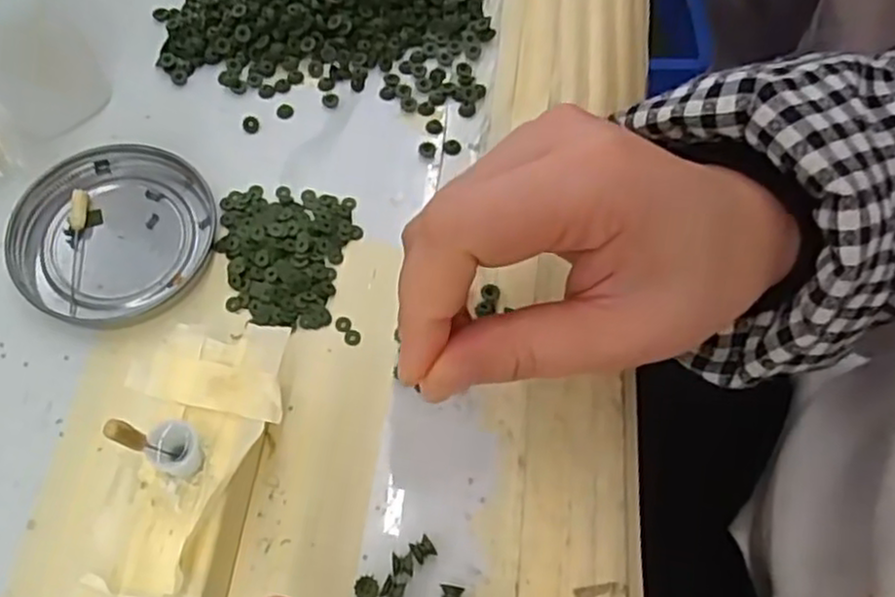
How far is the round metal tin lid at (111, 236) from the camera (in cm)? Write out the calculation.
Opposite edges: (4, 236), (217, 236)
True span: about 8.3 cm
Span in the image = 217 - 4 = 213 px
Focal length: about 720 px
Depth = focal length * true span / span in the image = 720 * 8.3 / 213 = 28.1 cm
